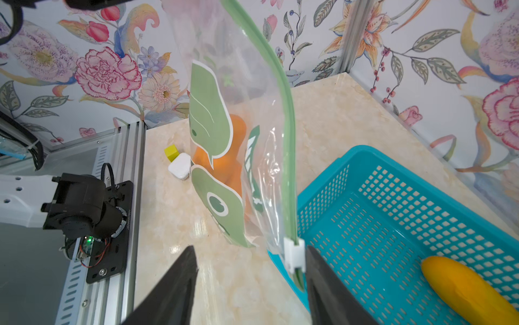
quick one: does the teal basket near (377, 219) move right or left to get to the yellow mango near (460, 287)?
right
Would the fingertips stop short of being level with the teal basket near (377, 219) if the gripper moved 92 mm the way it points?
yes
Which way, up or down in the image, would the yellow mango near (460, 287) have to slide to end up at the teal basket near (377, 219)?
up
Would 59 mm of travel straight ahead put the fingertips further forward than the yellow mango near (460, 287)?
no
